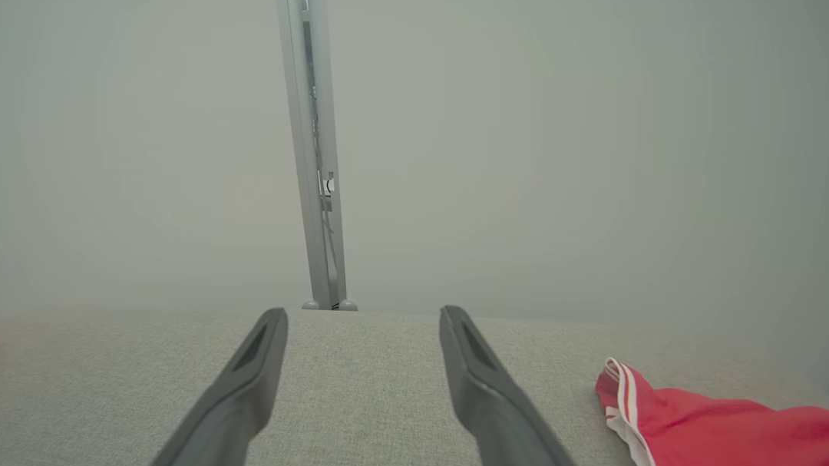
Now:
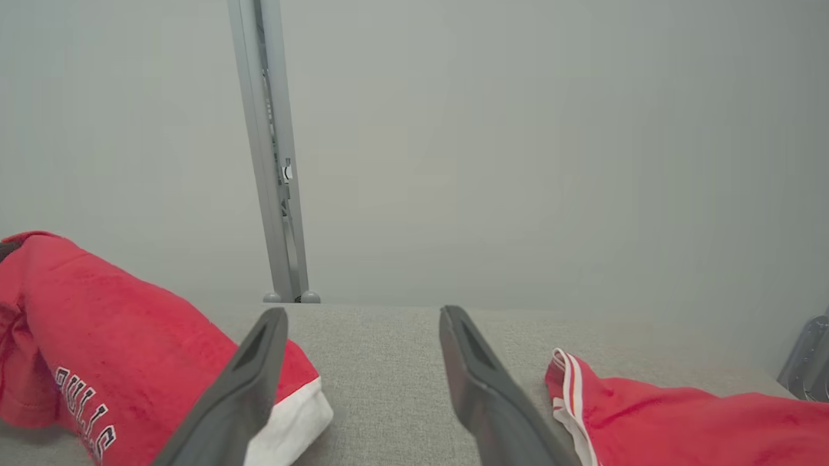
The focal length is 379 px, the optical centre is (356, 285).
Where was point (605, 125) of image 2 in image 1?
[648, 138]
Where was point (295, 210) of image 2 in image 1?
[335, 221]
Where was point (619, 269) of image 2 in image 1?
[663, 283]
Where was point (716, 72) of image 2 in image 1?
[763, 85]
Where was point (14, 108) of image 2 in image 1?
[78, 125]
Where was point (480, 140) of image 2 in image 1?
[521, 154]
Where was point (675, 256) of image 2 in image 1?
[722, 270]
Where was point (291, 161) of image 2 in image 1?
[333, 174]
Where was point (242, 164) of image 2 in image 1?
[286, 177]
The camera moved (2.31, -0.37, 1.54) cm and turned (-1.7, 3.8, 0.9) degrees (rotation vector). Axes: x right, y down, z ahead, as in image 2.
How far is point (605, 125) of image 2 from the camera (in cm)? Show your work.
Match in image 1: (648, 138)
Lens distortion: small
With the camera's turn undone = (648, 138) rotated by (1.7, -3.8, -0.9) degrees = (611, 128)
Shift in x = 611 − 605 = 6 px, too small to triangulate
Depth by eye ≈ 56.3 cm
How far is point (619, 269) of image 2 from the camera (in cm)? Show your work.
Match in image 1: (663, 283)
Lens distortion: small
With the camera's turn undone = (663, 283) rotated by (1.7, -3.8, -0.9) degrees = (623, 268)
Shift in x = 623 − 619 = 4 px, too small to triangulate
Depth by eye ≈ 65.3 cm
